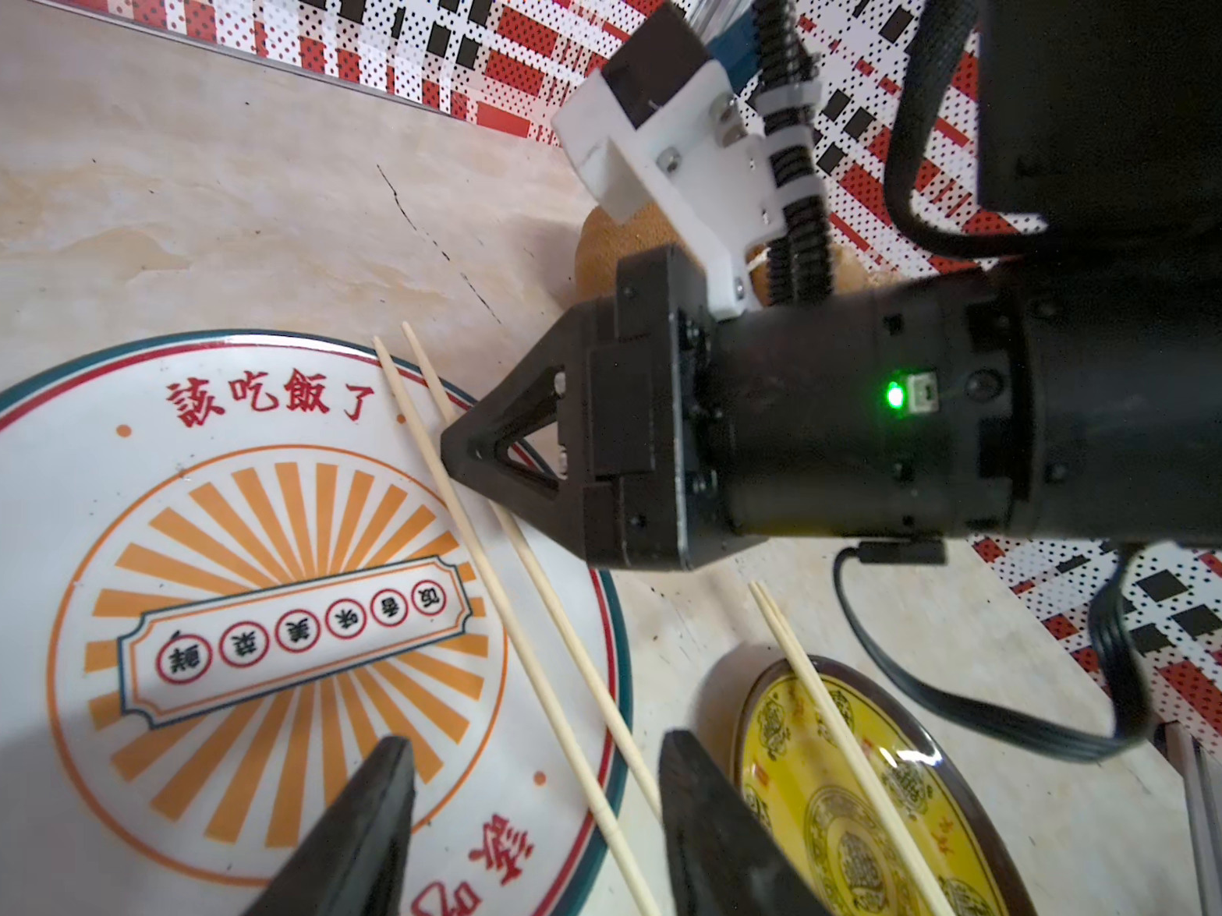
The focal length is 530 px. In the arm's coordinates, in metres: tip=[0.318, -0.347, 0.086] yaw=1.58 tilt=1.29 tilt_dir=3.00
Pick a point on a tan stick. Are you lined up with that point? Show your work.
Tan stick: pixel (600, 810)
Going straight down, the gripper lands at: (420, 843)
Offset right in the picture ≈ 0.043 m
Offset up in the picture ≈ 0.007 m
Picture right, in the arm's axes = (cos(yaw), sin(yaw)) = (cos(1.58), sin(1.58)) = (-0.009, 1.000)
Picture up, in the arm's axes = (-sin(yaw), cos(yaw)) = (-1.000, -0.009)
Move = offset right × picture right + offset up × picture up = 0.043 × (-0.009, 1.000) + 0.007 × (-1.000, -0.009) = (-0.007, 0.043) m
Goal = tip + move = (0.318, -0.347) + (-0.007, 0.043) = (0.311, -0.304) m
Distance to move = √((-0.007)² + 0.043²) = 0.044 m
Lined up (within 0.02 m)? 0.044 ≥ 0.02, so no
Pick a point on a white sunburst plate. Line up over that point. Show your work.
White sunburst plate: pixel (112, 634)
Going straight down, the gripper lands at: (420, 843)
Offset right in the picture ≈ -0.088 m
Offset up in the picture ≈ 0.036 m
Picture right, in the arm's axes = (cos(yaw), sin(yaw)) = (cos(1.58), sin(1.58)) = (-0.009, 1.000)
Picture up, in the arm's axes = (-sin(yaw), cos(yaw)) = (-1.000, -0.009)
Move = offset right × picture right + offset up × picture up = -0.088 × (-0.009, 1.000) + 0.036 × (-1.000, -0.009) = (-0.035, -0.088) m
Goal = tip + move = (0.318, -0.347) + (-0.035, -0.088) = (0.283, -0.435) m
Distance to move = √((-0.035)² + (-0.088)²) = 0.095 m
Lined up to begin with (within 0.02 m)? 0.095 ≥ 0.02, so no
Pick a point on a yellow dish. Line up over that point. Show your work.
Yellow dish: pixel (793, 777)
Going straight down, the gripper lands at: (420, 843)
Offset right in the picture ≈ 0.152 m
Offset up in the picture ≈ 0.034 m
Picture right, in the arm's axes = (cos(yaw), sin(yaw)) = (cos(1.58), sin(1.58)) = (-0.009, 1.000)
Picture up, in the arm's axes = (-sin(yaw), cos(yaw)) = (-1.000, -0.009)
Move = offset right × picture right + offset up × picture up = 0.152 × (-0.009, 1.000) + 0.034 × (-1.000, -0.009) = (-0.035, 0.152) m
Goal = tip + move = (0.318, -0.347) + (-0.035, 0.152) = (0.283, -0.195) m
Distance to move = √((-0.035)² + 0.152²) = 0.156 m
Lined up to begin with (within 0.02 m)? 0.156 ≥ 0.02, so no
